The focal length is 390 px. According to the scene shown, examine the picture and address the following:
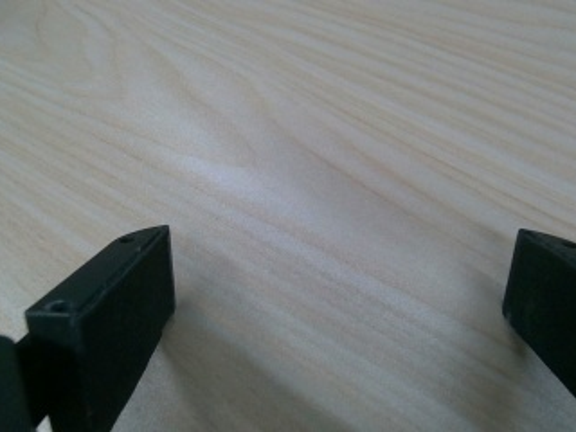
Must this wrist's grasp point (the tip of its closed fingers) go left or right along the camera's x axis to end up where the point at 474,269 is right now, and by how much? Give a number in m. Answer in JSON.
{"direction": "right", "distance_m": 0.038}

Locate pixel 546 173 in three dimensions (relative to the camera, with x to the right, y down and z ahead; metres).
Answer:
(0.080, -0.013, 0.117)

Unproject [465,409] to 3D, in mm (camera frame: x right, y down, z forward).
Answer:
(41, 44, 88)

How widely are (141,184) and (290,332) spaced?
6.3 cm

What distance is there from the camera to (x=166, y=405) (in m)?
0.091

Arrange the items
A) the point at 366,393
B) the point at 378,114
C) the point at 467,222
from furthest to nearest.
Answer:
the point at 378,114 > the point at 467,222 > the point at 366,393

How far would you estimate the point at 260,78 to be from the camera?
0.140 m

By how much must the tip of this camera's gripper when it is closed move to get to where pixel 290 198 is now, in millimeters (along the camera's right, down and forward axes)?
(-11, -12, 4)

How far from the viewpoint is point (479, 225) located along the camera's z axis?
0.360 feet

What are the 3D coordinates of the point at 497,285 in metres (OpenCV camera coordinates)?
(0.055, 0.018, 0.101)

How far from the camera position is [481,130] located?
0.126 m

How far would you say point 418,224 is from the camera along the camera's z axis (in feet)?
0.363

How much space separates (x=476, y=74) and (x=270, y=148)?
8.0 centimetres

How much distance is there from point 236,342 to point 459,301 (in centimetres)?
5.8

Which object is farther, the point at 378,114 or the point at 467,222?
the point at 378,114

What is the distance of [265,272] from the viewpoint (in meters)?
0.105

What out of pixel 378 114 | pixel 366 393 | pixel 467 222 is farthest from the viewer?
pixel 378 114

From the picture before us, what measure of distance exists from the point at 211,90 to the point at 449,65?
0.087 metres

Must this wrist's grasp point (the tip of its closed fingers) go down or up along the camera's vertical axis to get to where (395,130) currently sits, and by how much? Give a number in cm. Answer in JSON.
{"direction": "up", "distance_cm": 3.5}

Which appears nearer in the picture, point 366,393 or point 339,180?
point 366,393

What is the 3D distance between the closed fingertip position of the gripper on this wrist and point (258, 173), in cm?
3.0

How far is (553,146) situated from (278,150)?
3.48 inches

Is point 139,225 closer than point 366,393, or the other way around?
point 366,393

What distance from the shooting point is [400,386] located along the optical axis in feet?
0.298

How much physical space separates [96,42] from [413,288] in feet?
0.477

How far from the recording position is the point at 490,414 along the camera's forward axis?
87mm

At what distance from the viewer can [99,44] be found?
5.94 inches
